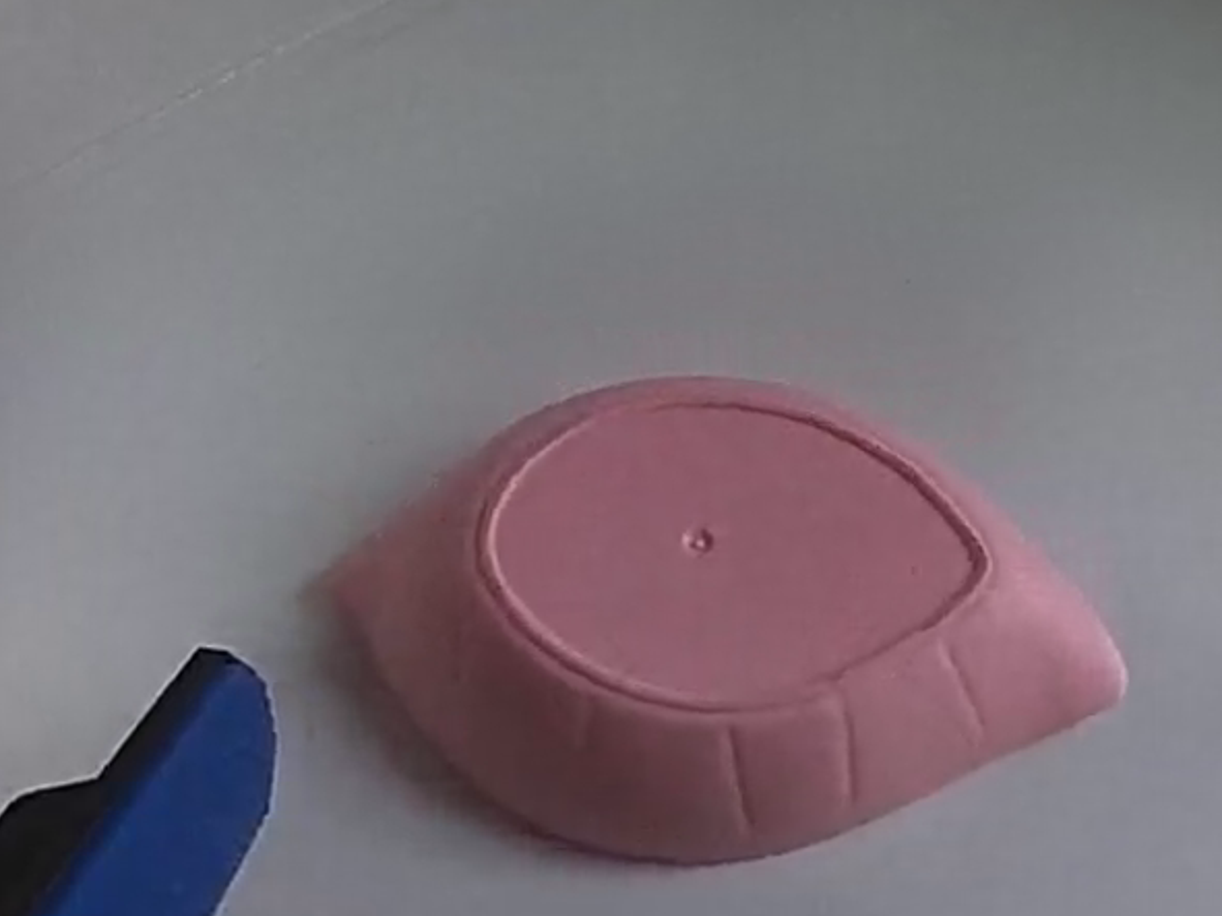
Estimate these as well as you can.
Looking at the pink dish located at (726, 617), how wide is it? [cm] Approximately 7.0 centimeters.
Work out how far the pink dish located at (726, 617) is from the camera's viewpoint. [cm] Approximately 13.5 centimeters.
